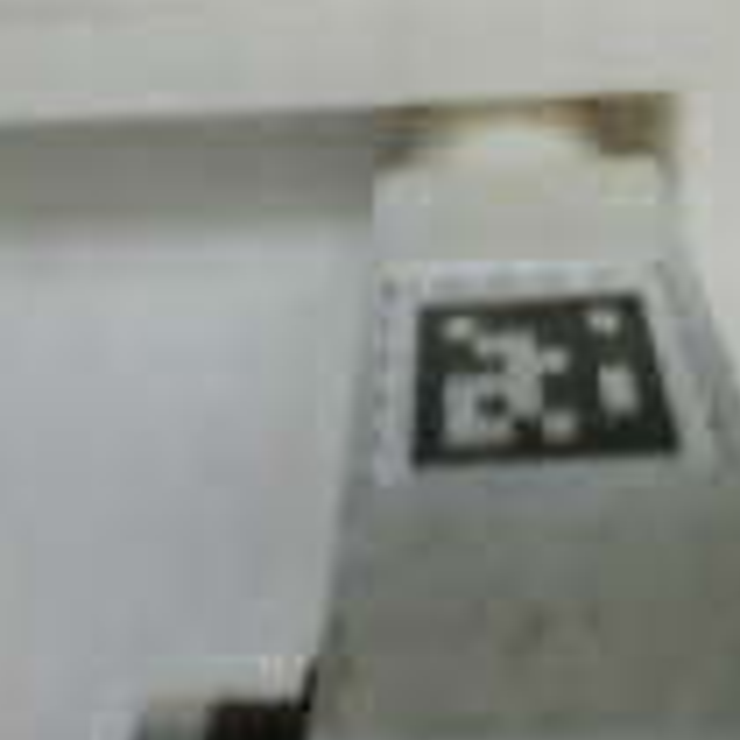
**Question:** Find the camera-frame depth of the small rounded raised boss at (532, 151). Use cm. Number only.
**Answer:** 11.2

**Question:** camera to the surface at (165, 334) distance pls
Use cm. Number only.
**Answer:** 15.6

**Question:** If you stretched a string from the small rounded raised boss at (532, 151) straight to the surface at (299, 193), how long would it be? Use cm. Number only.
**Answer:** 4.6

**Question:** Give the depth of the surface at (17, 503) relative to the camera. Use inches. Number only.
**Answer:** 6.4

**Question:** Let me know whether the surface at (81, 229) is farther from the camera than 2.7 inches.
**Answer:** yes

